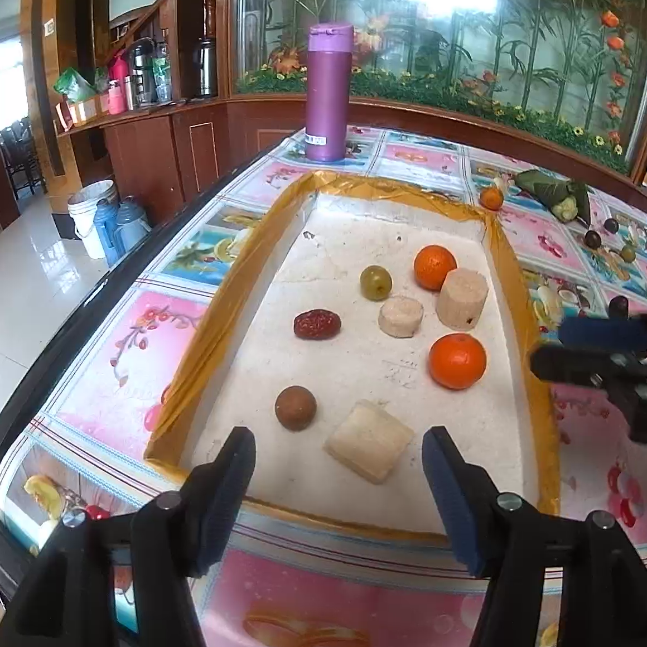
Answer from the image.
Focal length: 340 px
* **depth at the brown fruit seen at (294, 406):** 165mm
* **width (the brown fruit seen at (294, 406)):** 21mm
* **proximity winner the red date vs the purple flask seen at (331, 119):** the red date
